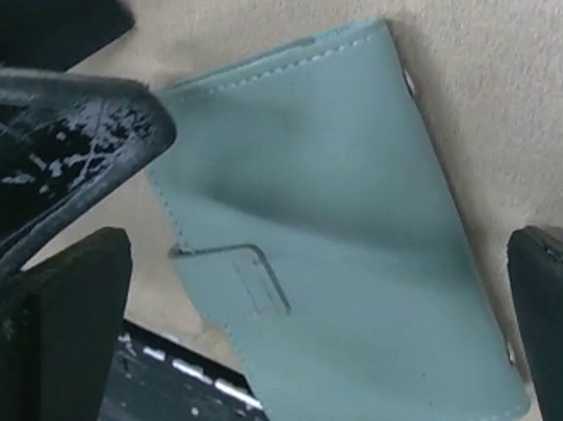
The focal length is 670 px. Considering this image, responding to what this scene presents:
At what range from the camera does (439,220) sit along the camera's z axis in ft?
0.48

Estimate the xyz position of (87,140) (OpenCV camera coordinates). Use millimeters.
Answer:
(-32, -12, 112)

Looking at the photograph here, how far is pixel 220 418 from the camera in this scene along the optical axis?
9.76 inches

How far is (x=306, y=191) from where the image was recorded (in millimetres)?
152

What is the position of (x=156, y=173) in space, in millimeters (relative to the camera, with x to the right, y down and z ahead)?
(-31, -10, 170)

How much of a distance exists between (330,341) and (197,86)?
72 mm

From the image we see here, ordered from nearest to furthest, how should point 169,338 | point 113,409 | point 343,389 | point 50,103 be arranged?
point 50,103 < point 343,389 < point 169,338 < point 113,409

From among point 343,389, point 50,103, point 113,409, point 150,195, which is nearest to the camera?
point 50,103

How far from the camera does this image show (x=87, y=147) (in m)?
0.11

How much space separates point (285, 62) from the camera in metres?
0.14

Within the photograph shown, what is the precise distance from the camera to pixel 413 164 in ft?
0.47

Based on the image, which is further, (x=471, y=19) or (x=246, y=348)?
(x=246, y=348)

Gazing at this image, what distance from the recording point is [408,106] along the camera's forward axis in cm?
14.1

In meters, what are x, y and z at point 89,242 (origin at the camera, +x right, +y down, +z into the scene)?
(-0.038, 0.006, 0.136)

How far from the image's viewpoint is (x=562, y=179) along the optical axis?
140mm

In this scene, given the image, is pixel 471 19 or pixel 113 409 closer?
pixel 471 19

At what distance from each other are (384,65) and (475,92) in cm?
2.1

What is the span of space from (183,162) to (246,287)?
0.119 feet

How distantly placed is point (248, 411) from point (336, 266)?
0.323ft

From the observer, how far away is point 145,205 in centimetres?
21.7

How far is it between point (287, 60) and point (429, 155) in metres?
0.04

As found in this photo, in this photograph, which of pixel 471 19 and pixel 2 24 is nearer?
pixel 471 19
